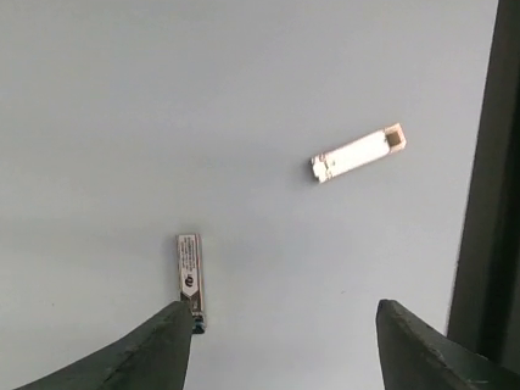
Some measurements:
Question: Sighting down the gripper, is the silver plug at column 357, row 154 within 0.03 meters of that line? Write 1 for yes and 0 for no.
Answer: 0

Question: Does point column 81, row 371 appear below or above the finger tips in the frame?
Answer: below

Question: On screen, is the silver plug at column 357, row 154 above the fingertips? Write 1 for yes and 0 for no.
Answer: 1

